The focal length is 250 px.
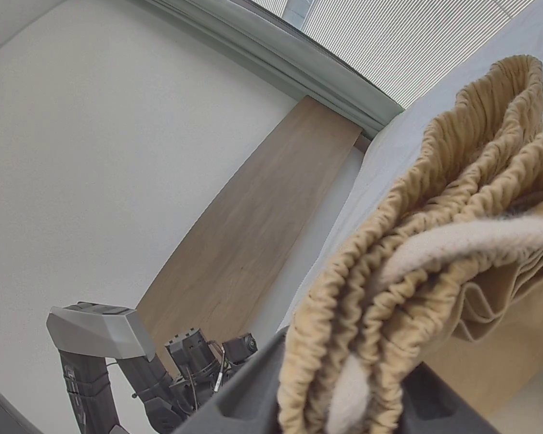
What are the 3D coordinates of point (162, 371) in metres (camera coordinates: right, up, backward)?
(-0.165, -0.219, -0.331)

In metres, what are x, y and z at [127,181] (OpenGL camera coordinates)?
(-0.642, 0.145, -1.071)

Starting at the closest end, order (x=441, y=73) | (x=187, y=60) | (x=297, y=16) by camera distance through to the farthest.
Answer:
(x=441, y=73) < (x=297, y=16) < (x=187, y=60)

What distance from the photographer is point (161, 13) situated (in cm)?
138.4

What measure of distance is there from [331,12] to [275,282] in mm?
1287

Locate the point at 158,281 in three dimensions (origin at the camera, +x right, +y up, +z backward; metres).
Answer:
(-0.434, -0.242, -0.941)

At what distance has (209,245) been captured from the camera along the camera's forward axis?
3.310 ft

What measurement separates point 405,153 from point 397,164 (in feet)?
0.17

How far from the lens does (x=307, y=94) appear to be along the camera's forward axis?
1306 millimetres

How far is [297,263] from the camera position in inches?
41.57

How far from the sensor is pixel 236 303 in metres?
0.95

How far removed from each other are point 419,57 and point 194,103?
1.16 meters

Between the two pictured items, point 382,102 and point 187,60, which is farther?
point 187,60

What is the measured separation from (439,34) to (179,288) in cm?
150.6

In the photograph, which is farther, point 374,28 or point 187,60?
point 187,60

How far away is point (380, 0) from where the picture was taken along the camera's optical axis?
31.20 inches

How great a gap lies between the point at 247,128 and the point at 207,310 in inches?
34.55

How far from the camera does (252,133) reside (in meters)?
1.27

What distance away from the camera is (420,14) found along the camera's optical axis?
739 millimetres

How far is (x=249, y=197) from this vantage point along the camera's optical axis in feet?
3.60

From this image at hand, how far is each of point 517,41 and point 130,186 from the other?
59.12 inches

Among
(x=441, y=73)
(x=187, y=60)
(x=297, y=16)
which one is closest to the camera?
(x=441, y=73)
